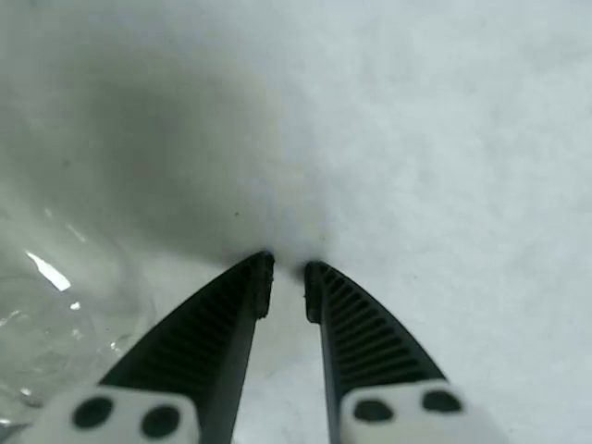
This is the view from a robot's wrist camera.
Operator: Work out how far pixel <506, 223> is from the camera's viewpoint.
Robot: 121 millimeters
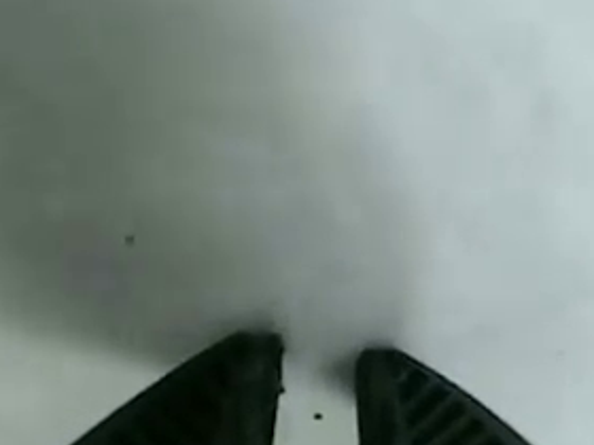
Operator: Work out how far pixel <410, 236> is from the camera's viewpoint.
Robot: 124 millimeters
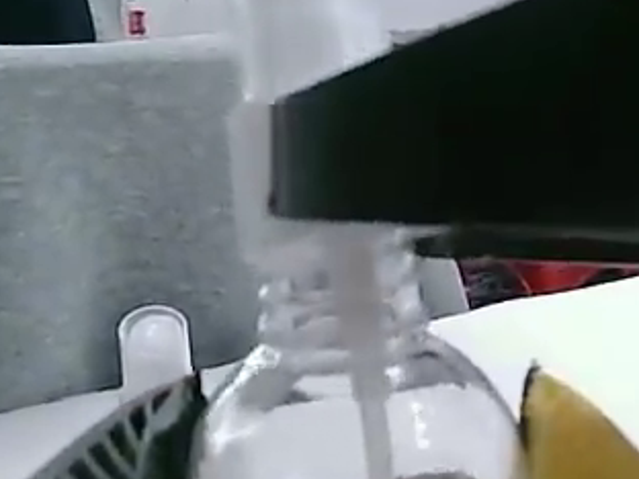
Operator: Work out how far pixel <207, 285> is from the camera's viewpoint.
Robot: 537 millimeters
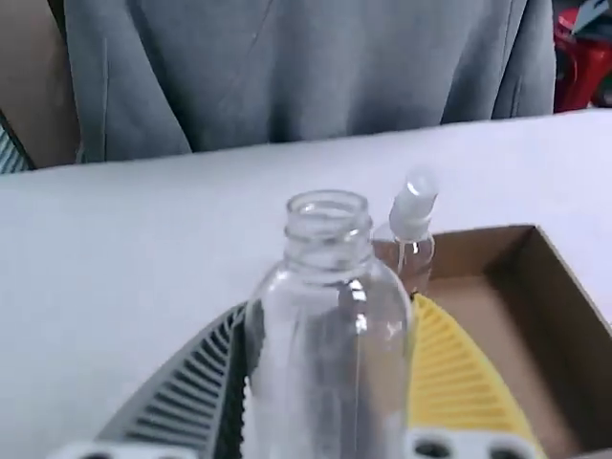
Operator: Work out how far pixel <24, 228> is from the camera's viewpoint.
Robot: 385 millimeters
